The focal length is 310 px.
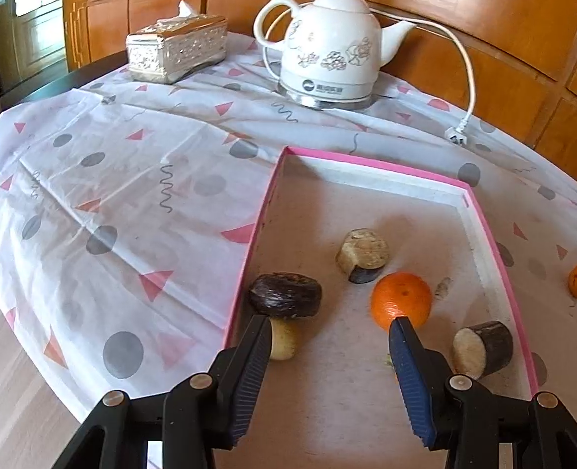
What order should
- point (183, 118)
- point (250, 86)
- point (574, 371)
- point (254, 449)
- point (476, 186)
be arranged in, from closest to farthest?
point (254, 449) < point (574, 371) < point (476, 186) < point (183, 118) < point (250, 86)

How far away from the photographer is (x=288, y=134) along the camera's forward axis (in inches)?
13.20

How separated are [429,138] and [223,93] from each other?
0.956 ft

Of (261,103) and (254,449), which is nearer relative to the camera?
(254,449)

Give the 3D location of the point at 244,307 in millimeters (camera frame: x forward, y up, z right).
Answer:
(170, -42, -26)

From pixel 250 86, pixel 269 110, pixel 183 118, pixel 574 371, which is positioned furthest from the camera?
pixel 250 86

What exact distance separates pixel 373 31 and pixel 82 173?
40.7cm

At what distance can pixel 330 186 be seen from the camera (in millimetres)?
279

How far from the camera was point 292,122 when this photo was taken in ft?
1.17

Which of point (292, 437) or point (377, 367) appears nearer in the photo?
point (292, 437)

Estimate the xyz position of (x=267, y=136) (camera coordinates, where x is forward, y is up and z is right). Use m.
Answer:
(0.334, 0.111, -0.025)

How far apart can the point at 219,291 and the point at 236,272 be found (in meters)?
0.02

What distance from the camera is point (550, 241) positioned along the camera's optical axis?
0.902 ft

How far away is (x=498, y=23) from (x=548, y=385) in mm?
498

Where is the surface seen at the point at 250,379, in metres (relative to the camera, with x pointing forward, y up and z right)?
(0.088, -0.045, -0.013)

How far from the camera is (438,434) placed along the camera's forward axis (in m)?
0.06

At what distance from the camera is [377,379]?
0.16 metres

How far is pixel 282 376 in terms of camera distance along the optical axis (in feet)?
0.53

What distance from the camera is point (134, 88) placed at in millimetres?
433

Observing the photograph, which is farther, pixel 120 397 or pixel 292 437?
pixel 292 437

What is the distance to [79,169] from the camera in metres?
0.28

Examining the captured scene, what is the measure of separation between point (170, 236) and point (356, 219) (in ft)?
0.50

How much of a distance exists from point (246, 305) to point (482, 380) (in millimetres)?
165
